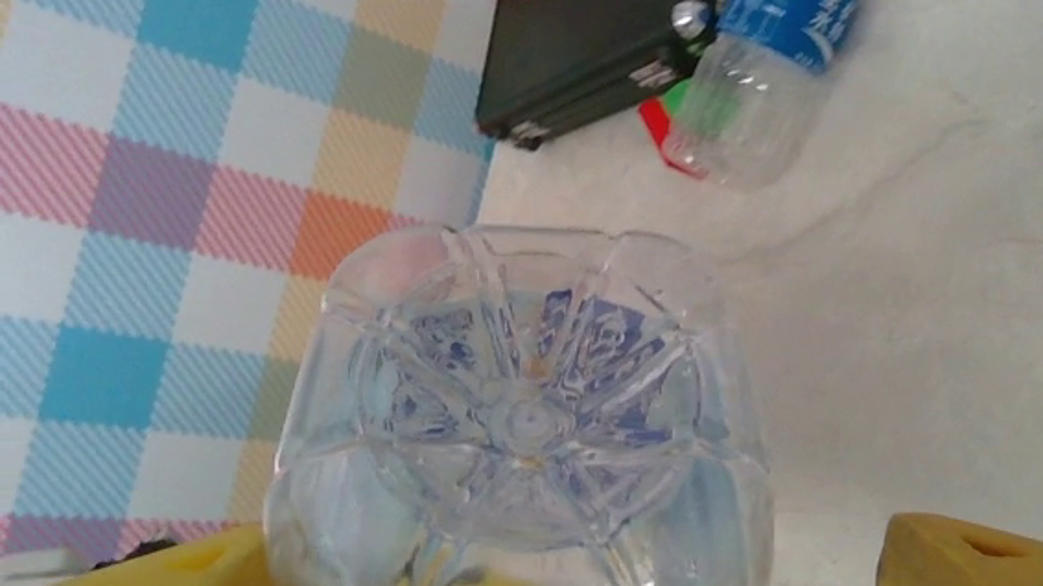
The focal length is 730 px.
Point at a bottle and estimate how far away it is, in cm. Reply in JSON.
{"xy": [756, 98], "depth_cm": 38.5}
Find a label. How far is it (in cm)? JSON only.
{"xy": [787, 6], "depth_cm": 36.2}
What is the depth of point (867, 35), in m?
0.384
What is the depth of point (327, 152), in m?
0.729
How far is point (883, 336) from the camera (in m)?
0.339
